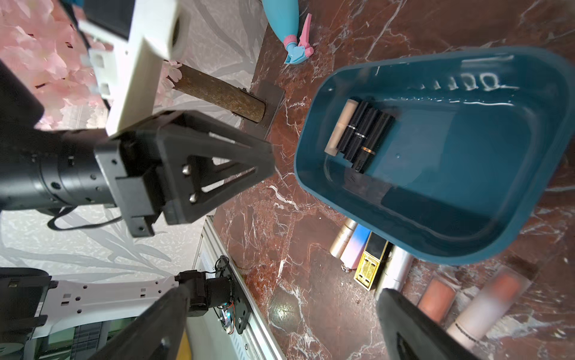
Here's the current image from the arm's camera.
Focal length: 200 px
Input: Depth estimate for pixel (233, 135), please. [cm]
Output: 18.1cm
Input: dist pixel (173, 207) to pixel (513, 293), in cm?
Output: 27.4cm
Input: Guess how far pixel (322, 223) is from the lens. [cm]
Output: 34.2cm
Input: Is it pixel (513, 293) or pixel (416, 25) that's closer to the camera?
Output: pixel (513, 293)
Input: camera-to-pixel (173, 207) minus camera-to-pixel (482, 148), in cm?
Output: -5.3cm
